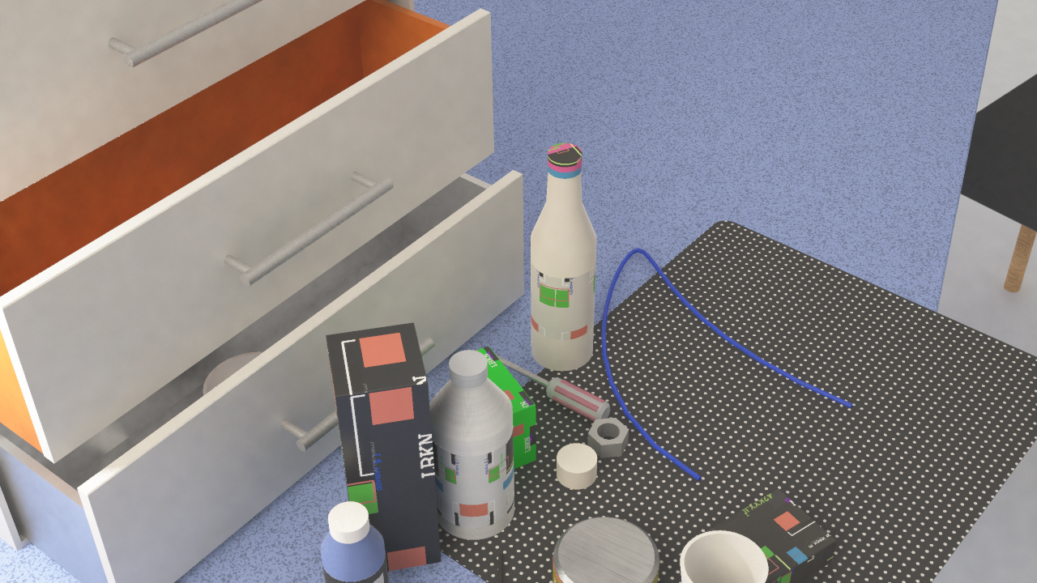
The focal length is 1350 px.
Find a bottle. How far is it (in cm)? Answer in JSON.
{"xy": [352, 547], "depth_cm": 100.7}
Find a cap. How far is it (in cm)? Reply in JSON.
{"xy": [576, 465], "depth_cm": 116.8}
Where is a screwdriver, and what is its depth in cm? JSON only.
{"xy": [567, 393], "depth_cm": 123.8}
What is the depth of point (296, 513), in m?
1.16
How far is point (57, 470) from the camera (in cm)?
116.4
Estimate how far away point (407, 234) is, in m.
1.43
